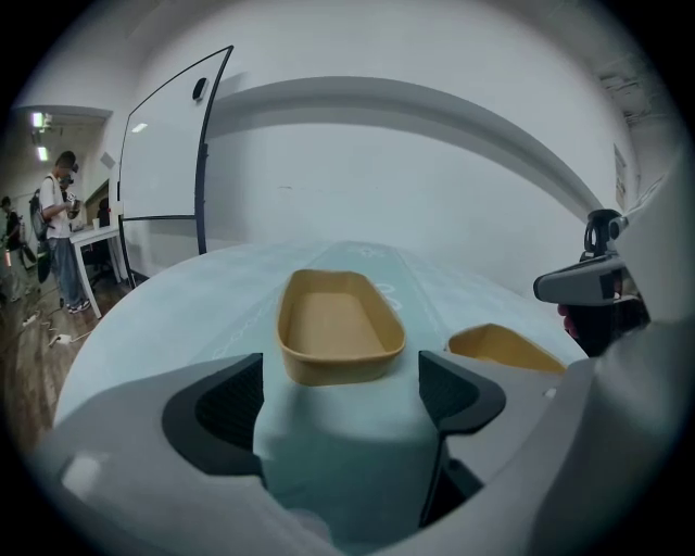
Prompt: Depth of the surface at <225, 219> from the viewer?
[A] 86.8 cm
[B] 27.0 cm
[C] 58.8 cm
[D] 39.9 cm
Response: [A]

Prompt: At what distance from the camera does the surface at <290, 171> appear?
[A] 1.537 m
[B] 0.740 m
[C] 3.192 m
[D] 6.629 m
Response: [B]

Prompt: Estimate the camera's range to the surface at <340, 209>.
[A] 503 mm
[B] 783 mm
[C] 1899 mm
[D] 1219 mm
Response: [B]

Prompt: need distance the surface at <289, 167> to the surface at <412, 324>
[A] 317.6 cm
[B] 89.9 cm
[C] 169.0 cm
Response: [B]

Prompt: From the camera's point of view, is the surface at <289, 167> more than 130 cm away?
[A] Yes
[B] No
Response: [B]

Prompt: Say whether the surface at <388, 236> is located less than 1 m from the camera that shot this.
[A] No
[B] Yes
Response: [B]

